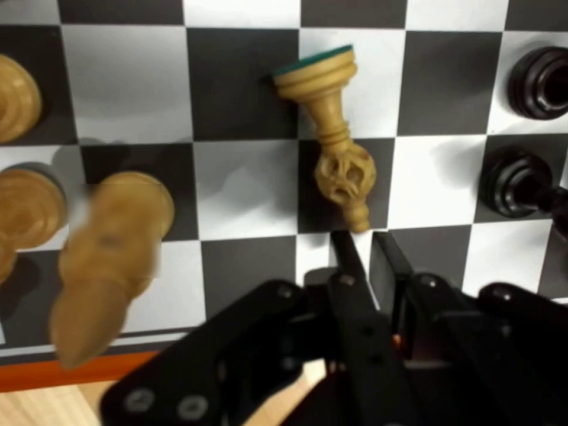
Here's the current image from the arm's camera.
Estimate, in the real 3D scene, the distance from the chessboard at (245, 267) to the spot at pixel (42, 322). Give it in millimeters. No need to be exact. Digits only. 84
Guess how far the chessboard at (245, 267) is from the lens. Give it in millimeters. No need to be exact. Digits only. 181
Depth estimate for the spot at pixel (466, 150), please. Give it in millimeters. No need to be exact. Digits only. 180
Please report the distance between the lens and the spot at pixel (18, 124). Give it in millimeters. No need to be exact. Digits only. 140
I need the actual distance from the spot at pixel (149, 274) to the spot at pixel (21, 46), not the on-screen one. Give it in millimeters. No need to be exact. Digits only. 88
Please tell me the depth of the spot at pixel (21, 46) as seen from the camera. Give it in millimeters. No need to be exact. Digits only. 142
